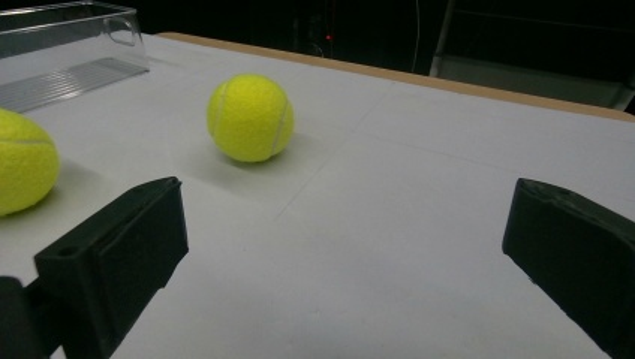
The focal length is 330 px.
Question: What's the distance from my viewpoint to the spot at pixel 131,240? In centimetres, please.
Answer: 6.5

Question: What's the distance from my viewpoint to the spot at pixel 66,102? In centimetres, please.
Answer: 34.4

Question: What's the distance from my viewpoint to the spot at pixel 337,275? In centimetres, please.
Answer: 17.8

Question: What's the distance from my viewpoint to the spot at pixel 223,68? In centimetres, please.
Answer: 43.8

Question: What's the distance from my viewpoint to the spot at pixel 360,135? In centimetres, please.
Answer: 30.3

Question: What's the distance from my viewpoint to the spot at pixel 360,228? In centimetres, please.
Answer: 20.8

